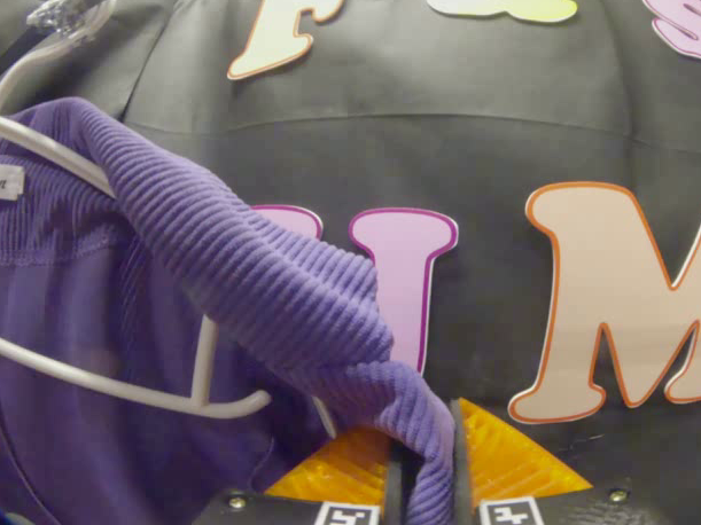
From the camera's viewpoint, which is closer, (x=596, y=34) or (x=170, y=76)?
(x=596, y=34)

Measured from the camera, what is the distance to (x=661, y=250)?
30.3cm

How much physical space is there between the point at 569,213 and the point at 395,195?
0.647 ft

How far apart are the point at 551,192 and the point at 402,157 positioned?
18.1cm

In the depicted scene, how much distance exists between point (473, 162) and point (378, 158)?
0.379 feet

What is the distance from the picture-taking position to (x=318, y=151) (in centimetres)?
46.1

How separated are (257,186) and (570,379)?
482mm

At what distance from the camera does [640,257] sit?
0.30m

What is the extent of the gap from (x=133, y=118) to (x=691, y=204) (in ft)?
3.03

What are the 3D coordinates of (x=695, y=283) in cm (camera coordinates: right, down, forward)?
(39.3, 3.4, 28.5)

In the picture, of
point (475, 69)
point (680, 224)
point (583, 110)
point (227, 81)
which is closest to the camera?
point (680, 224)

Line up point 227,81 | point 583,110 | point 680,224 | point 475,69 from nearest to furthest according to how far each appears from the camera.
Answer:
point 680,224
point 583,110
point 475,69
point 227,81

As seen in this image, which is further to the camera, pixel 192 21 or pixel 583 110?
pixel 192 21

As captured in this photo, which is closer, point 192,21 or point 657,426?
point 657,426

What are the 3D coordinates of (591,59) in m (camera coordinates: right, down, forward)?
(0.319, -0.327, 0.354)

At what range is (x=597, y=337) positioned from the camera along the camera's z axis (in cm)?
31.9

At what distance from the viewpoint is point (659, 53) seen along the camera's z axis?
0.33 m

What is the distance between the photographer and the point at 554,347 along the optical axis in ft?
1.10

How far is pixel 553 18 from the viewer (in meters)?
0.38

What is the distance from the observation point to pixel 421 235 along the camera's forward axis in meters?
0.39

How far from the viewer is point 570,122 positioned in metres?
0.35

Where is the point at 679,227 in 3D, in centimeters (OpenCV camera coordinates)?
(37.8, -4.4, 29.8)

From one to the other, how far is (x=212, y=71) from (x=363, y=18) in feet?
0.96
